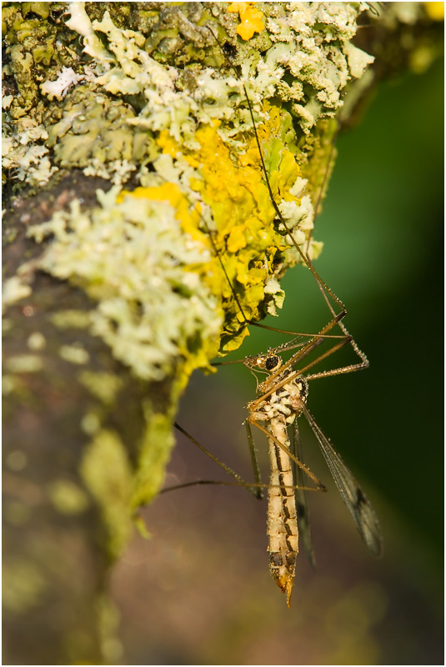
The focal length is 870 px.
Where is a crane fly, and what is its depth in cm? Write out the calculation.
Position in the image: (282, 420)
Opposite edges: (215, 37), (290, 595)
Apparent size = √((290 − 215)² + (595 − 37)²) = 563 px
Actual size ≈ 4.5 cm
Distance from the camera = focal length × actual size / apparent size = 870 × 4.5 / 563 = 7.0 cm
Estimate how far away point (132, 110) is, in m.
0.05
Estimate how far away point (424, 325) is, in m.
0.09
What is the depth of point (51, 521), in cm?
3.8
